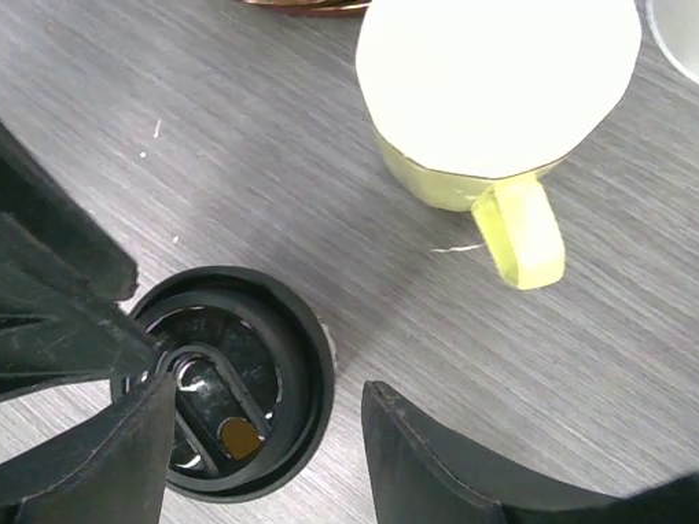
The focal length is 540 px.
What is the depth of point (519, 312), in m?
0.274
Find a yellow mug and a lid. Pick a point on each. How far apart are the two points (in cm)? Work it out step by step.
Yellow mug: pixel (512, 213), depth: about 18.1 cm
Lid: pixel (485, 89), depth: about 17.0 cm
Offset across the image: about 3.9 cm
Depth offset = 18.1 - 17.0 = 1.1 cm
Total distance = sqrt(offset across the image^2 + depth offset^2) = sqrt(3.9^2 + 1.1^2) = 4.1 cm
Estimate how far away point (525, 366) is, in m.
0.275
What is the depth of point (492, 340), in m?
0.278
